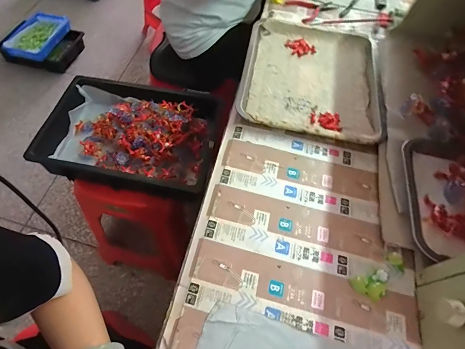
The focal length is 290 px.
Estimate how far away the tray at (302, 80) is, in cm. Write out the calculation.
Edges: (237, 92), (384, 120)
True size ≈ 29.6 cm
Apparent size = sqrt((384 - 237)^2 + (120 - 92)^2) = 150 px
Distance = focal length * true size / apparent size = 290 * 29.6 / 150 = 57.2 cm
